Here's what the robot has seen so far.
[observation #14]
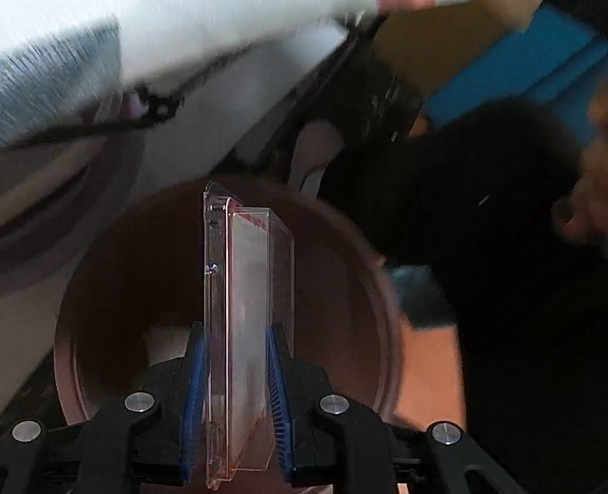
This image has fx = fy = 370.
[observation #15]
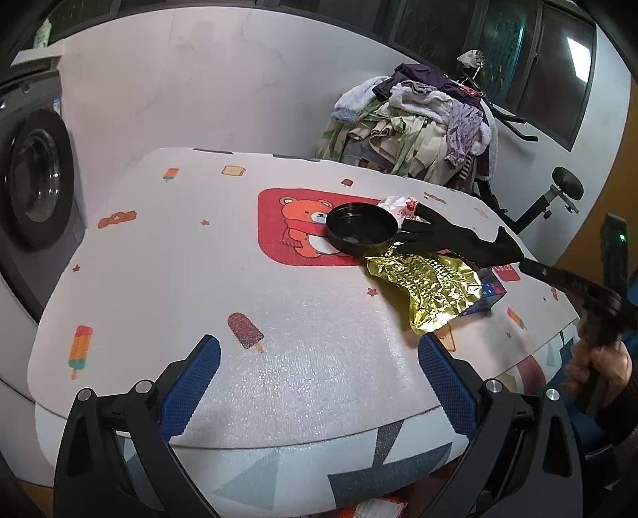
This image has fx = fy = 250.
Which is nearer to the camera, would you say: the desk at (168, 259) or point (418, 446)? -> point (418, 446)
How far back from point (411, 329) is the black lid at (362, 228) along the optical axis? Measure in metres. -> 0.086
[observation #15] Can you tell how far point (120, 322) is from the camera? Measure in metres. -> 0.164
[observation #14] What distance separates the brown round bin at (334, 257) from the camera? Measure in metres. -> 0.314
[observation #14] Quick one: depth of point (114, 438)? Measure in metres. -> 0.060
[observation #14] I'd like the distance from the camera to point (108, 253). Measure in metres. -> 0.213
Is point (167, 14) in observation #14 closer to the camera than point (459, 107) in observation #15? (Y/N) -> Y
